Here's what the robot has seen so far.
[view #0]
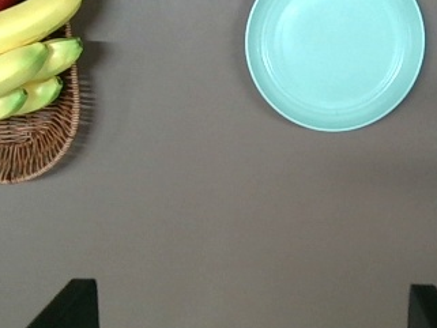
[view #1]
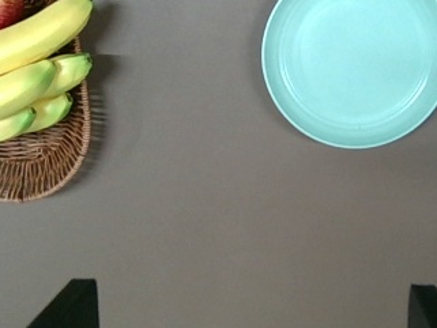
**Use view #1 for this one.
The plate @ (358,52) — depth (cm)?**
Roughly 54.2cm.

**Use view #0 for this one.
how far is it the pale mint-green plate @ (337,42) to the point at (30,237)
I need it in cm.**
It comes to 45.1cm.

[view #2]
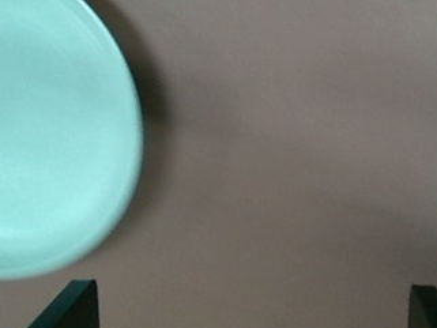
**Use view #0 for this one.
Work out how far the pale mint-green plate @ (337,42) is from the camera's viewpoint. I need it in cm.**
58.0cm from the camera.

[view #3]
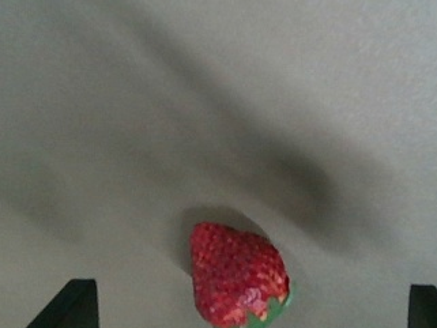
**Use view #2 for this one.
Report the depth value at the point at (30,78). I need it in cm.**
Estimated at 32.8cm.

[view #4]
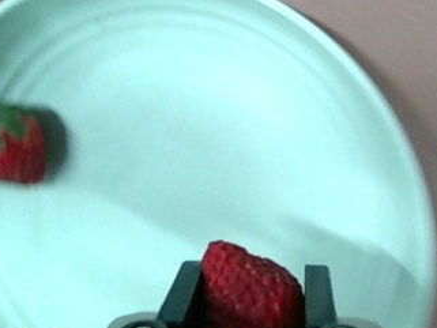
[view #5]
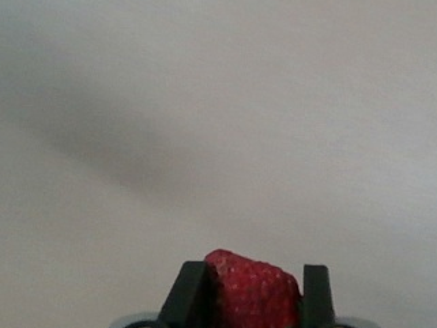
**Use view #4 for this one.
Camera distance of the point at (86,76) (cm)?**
Around 20.5cm.

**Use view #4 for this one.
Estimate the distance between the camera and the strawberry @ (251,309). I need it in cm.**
It's 14.1cm away.

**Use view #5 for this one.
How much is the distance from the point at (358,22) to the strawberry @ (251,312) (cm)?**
That's roughly 18.8cm.

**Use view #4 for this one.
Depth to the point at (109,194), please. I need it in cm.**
Close to 21.7cm.

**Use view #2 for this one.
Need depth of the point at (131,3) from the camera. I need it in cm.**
It's 30.7cm away.

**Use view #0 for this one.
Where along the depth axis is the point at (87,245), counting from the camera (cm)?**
Maybe 70.1cm.

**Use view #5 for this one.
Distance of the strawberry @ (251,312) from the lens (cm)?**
About 14.1cm.

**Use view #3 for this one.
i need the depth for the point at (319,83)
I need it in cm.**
The camera is 15.9cm from the point at (319,83).

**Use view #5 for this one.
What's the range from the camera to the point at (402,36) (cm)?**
The point at (402,36) sits about 27.3cm away.

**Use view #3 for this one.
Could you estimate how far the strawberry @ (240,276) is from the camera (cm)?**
The camera is 17.1cm from the strawberry @ (240,276).

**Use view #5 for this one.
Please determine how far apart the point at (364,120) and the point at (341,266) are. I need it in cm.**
Approximately 8.2cm.

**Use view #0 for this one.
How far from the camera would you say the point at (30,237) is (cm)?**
I'd estimate 70.8cm.

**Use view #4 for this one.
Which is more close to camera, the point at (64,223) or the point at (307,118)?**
Should be the point at (307,118).

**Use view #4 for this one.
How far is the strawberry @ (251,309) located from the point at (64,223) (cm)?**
About 11.2cm.

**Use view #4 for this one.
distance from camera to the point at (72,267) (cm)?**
It's roughly 23.0cm from the lens.

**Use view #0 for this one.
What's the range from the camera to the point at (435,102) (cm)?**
It's roughly 58.7cm from the lens.

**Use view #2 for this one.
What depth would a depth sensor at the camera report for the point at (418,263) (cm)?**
Roughly 32.7cm from the viewpoint.

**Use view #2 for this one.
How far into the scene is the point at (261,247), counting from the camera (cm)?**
34.1cm or so.

